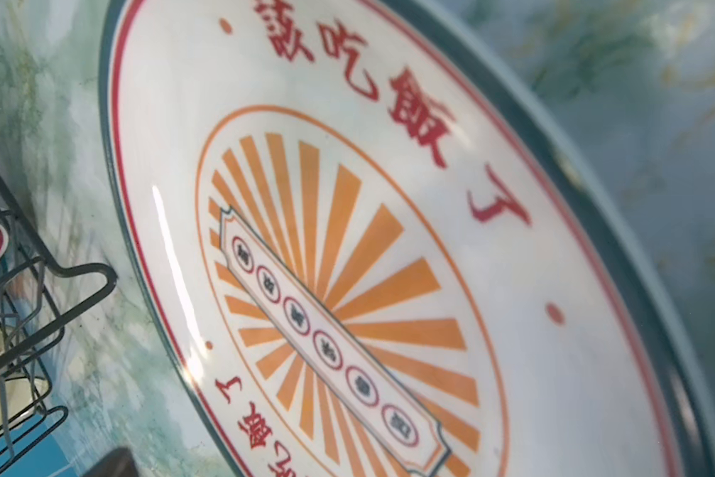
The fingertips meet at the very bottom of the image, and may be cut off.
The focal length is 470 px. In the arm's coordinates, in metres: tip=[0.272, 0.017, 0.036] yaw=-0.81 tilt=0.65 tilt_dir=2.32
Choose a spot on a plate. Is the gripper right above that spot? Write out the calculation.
Plate: pixel (385, 303)
Going straight down, the gripper lands at: (425, 391)
Gap right in the picture ≈ -0.012 m
Gap up in the picture ≈ 0.017 m
Picture right, in the arm's axes = (cos(yaw), sin(yaw)) = (cos(-0.81), sin(-0.81)) = (0.689, -0.724)
Picture up, in the arm's axes = (-sin(yaw), cos(yaw)) = (0.724, 0.689)
Move = gap right × picture right + gap up × picture up = -0.012 × (0.689, -0.724) + 0.017 × (0.724, 0.689) = (0.004, 0.020) m
New position = tip + move = (0.272, 0.017) + (0.004, 0.020) = (0.276, 0.037) m
Length of the move = √(0.004² + 0.020²) = 0.02040 m
Lined up (within 0.02 m)? 0.02040 ≥ 0.02, so no
